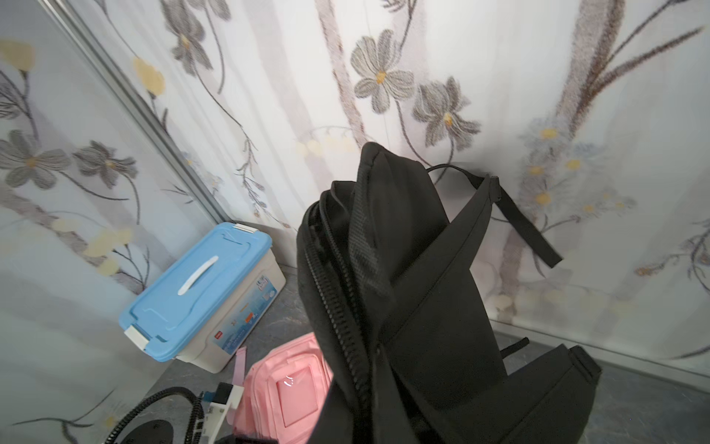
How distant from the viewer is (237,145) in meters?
0.59

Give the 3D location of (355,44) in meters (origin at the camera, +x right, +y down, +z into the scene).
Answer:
(-0.005, -0.228, 0.354)

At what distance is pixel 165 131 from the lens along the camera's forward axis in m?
0.66

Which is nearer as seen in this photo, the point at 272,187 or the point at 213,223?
the point at 272,187

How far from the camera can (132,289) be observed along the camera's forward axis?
655 millimetres

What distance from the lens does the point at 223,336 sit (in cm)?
61.8

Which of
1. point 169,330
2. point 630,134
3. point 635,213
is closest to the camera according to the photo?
point 630,134

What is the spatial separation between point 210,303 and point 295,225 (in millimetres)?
266

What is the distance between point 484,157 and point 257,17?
1.328 ft

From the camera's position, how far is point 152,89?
0.58m

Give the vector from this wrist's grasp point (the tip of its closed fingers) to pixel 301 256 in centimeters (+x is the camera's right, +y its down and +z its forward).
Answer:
(-2.5, -3.5, 1.0)

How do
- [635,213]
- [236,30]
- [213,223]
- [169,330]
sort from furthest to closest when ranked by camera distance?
[213,223] > [169,330] > [236,30] > [635,213]

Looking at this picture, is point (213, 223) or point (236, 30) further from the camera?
point (213, 223)

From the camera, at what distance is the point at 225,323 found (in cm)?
61.8

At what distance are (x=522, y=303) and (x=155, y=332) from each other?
808mm

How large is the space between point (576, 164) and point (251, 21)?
51.8 centimetres

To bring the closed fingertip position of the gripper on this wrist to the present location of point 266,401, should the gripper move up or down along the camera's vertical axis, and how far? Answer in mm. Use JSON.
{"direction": "down", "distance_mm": 280}

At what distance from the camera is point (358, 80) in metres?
0.38

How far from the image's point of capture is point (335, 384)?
0.238 feet

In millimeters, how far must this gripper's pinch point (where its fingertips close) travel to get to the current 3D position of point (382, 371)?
19

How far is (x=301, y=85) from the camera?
0.43 metres

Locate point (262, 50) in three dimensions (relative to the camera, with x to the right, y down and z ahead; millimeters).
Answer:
(-161, -259, 417)

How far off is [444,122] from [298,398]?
0.53m

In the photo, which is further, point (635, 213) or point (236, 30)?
point (236, 30)

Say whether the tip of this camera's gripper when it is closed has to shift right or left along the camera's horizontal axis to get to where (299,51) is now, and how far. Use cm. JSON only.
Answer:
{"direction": "left", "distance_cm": 9.4}

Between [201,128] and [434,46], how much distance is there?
1.809ft

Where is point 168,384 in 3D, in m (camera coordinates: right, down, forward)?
(-0.514, 0.421, 0.673)
